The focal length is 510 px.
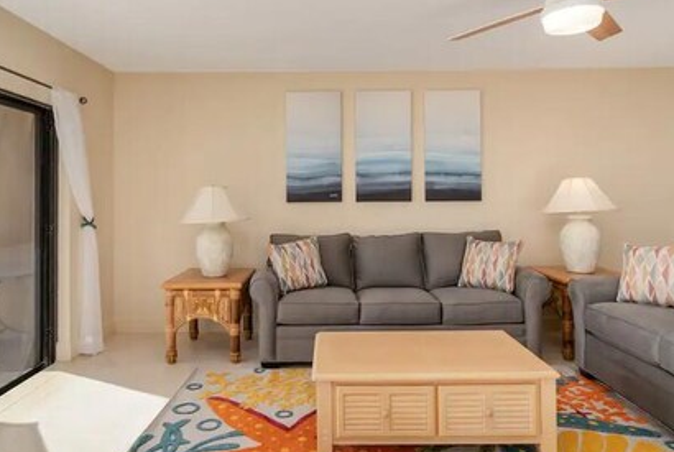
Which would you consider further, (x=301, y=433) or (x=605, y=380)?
(x=605, y=380)

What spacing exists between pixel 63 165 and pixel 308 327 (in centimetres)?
217

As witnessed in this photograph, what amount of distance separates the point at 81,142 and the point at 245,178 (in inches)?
54.1

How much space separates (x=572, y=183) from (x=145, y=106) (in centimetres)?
373

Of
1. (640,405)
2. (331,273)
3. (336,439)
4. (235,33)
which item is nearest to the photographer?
(336,439)

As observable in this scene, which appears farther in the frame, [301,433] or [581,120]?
[581,120]

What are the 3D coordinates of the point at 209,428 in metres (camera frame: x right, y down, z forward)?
(-0.67, 1.06, 2.74)

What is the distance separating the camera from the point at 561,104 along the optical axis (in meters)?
4.53

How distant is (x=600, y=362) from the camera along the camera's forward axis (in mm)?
3209

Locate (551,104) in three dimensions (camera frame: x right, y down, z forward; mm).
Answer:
(1942, -1107, 4531)

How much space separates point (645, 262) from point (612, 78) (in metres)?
2.03

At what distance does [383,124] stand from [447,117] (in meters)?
0.58

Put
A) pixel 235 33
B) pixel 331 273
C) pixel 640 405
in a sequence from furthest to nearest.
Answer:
pixel 331 273, pixel 235 33, pixel 640 405

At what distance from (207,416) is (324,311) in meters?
1.09

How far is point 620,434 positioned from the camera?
2.64 m

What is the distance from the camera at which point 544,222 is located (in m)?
4.58

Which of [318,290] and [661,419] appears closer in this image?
[661,419]

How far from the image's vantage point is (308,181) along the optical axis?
453cm

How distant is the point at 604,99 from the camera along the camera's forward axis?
4.52 m

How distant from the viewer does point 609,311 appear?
3148 millimetres

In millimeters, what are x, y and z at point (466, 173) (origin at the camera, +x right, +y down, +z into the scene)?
(1158, -480, 4529)

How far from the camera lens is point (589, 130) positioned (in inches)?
179

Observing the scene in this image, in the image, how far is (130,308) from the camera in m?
4.62
